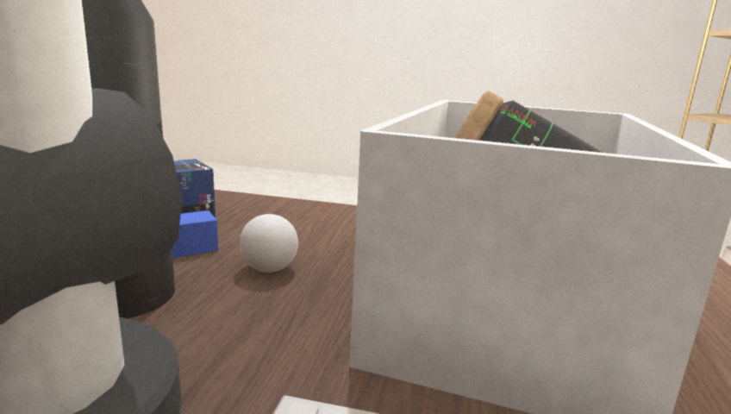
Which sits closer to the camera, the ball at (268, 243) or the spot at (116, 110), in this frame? The spot at (116, 110).
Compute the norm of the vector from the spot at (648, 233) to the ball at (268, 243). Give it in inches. Somewhere around 12.4 inches.
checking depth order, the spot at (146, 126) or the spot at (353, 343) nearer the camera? The spot at (146, 126), by the look of it.
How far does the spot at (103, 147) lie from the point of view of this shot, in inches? I'd say 8.7 inches.
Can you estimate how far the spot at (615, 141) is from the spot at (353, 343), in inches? About 14.5 inches apart.
